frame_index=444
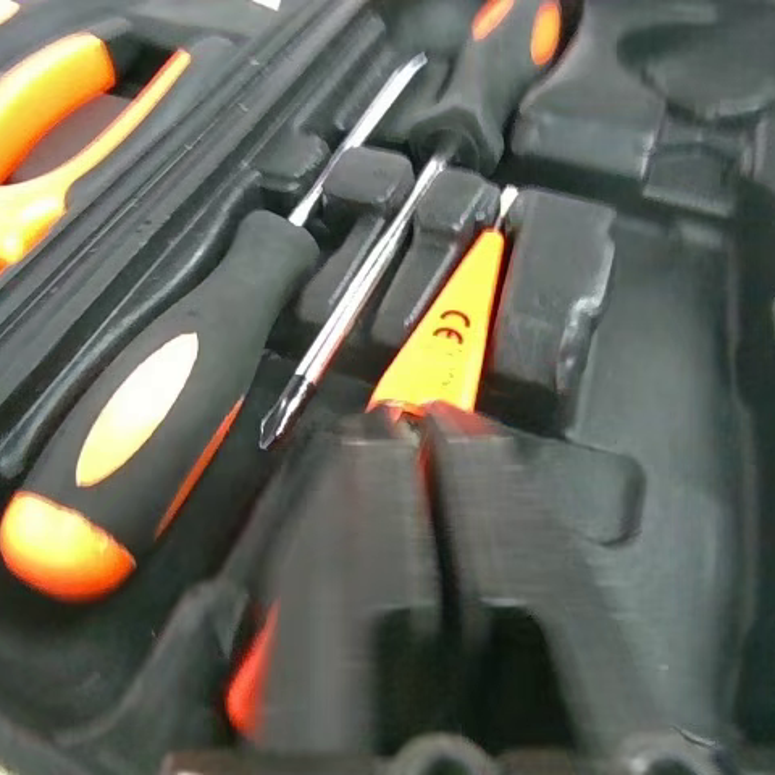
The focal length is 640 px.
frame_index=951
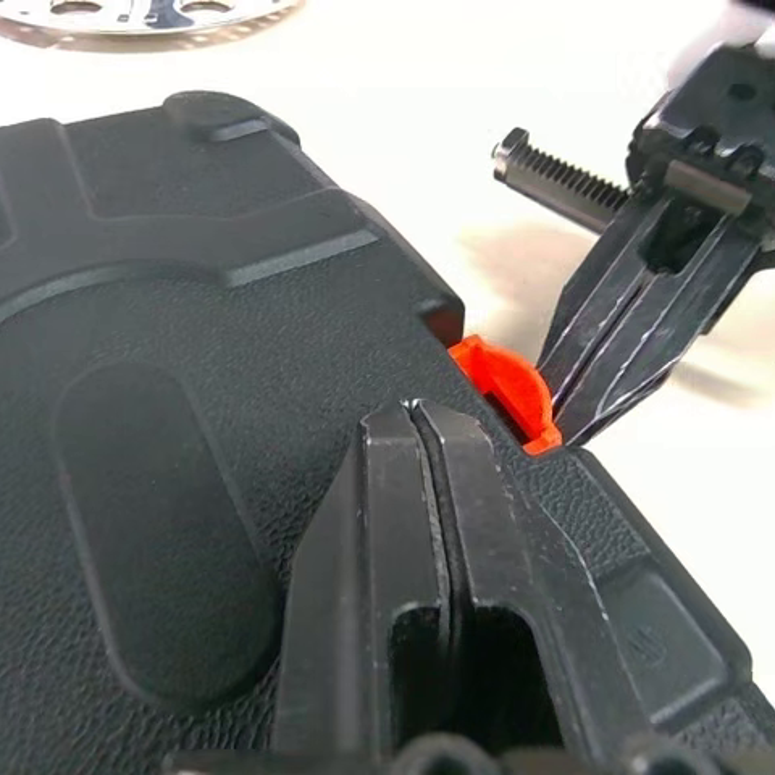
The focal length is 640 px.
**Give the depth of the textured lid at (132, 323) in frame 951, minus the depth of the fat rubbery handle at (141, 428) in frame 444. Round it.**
2 cm.

